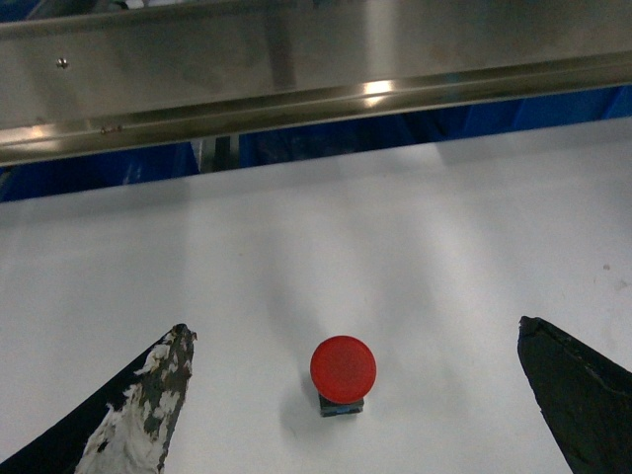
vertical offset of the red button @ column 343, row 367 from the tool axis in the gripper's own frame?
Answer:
Down by 0.106 m
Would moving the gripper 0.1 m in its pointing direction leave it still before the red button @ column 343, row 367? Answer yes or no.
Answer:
No
